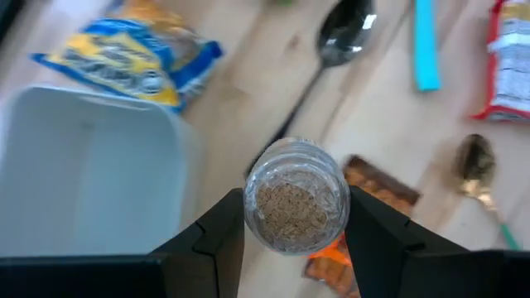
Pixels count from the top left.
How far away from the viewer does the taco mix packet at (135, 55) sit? About 8.6 inches.
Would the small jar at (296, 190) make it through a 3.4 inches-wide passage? Yes.
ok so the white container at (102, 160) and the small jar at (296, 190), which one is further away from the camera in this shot The white container.
